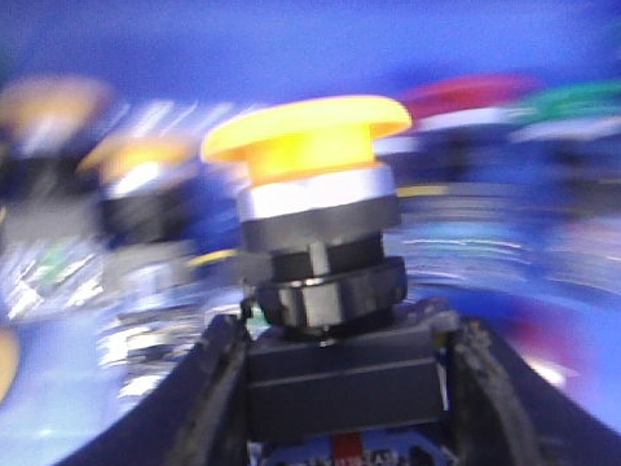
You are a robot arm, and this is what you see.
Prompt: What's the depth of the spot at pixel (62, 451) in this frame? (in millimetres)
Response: Depth: 262 millimetres.

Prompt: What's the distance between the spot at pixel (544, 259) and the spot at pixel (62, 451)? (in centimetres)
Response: Just about 20.7 centimetres.

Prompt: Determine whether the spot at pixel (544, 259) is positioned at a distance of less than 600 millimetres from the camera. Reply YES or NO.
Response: YES.

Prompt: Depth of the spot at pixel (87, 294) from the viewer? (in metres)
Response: Approximately 0.243 metres.

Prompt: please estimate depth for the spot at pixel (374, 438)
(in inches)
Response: It's roughly 3.9 inches from the lens.

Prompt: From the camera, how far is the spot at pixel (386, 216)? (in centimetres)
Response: Somewhere near 10.1 centimetres.

